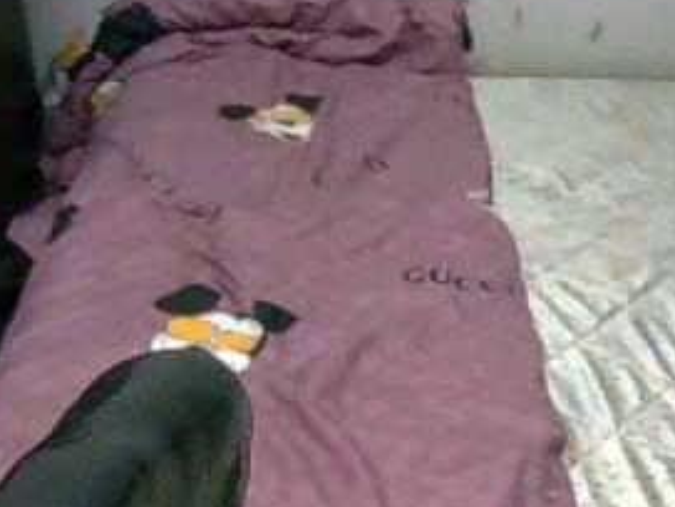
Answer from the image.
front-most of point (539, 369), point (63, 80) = point (539, 369)
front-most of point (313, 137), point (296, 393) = point (296, 393)
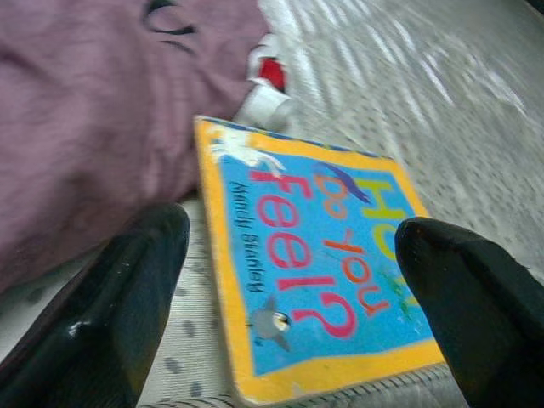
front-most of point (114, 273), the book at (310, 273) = point (114, 273)
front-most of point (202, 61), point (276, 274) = point (276, 274)
